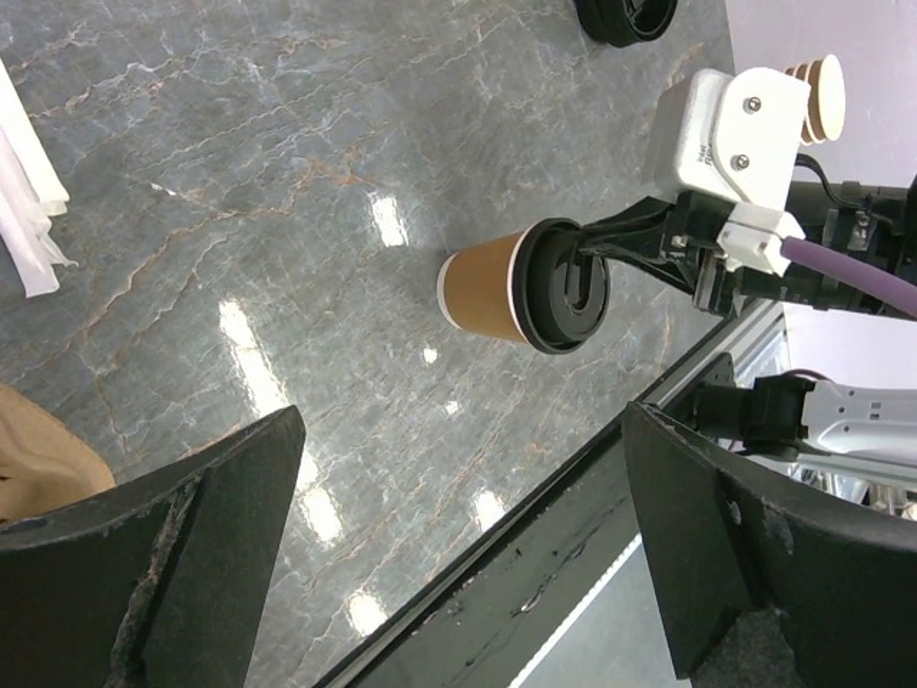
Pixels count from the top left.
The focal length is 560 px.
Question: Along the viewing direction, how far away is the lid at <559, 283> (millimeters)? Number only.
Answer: 343

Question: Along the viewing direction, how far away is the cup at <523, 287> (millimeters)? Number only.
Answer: 337

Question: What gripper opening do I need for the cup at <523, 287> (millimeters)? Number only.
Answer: 80

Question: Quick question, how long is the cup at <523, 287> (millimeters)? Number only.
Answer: 114

